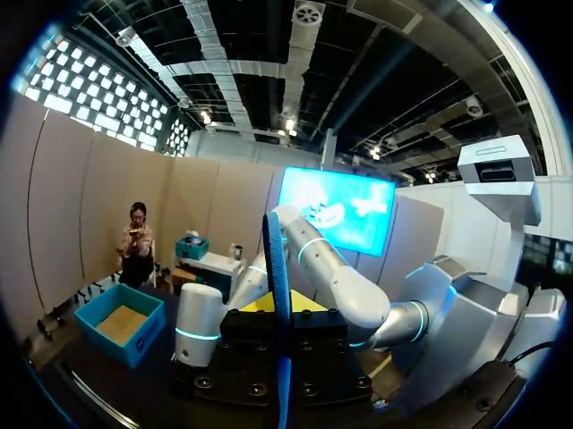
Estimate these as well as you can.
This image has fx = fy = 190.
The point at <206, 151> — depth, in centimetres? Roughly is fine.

753

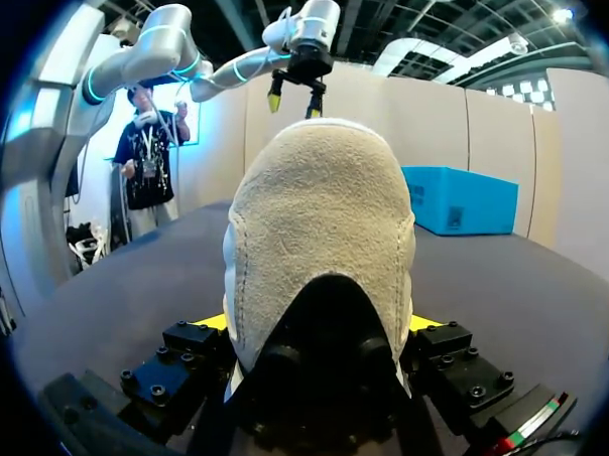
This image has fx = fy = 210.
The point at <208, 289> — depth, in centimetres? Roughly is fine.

20

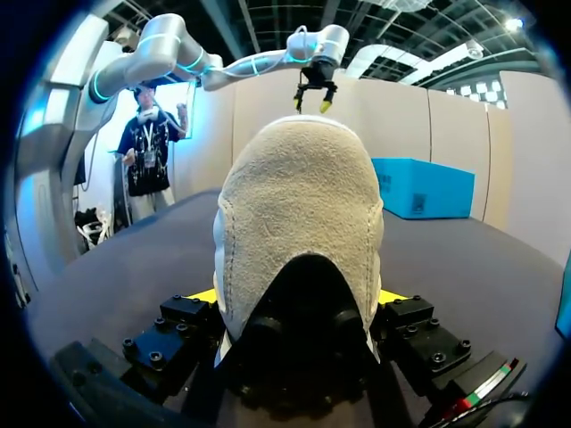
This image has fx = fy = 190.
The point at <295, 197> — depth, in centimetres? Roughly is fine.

7

